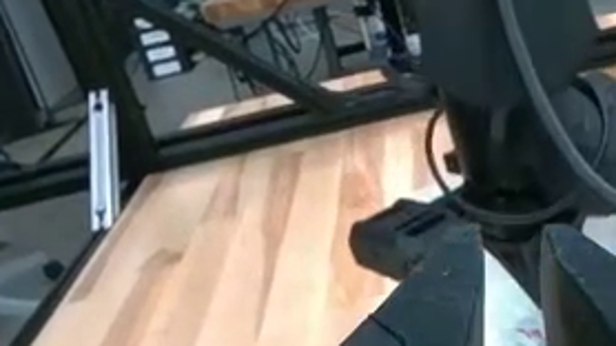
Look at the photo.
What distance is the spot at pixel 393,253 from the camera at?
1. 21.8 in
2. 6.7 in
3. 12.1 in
3.
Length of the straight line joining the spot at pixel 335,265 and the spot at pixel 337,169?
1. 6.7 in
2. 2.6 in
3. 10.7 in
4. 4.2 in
1.
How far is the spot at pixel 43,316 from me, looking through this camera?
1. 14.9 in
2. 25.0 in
2.
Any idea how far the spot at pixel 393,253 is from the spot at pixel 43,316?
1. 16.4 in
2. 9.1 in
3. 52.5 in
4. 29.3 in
1.
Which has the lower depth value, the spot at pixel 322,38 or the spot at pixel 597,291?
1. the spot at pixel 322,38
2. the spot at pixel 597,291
2.
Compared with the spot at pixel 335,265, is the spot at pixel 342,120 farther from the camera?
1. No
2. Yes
2.
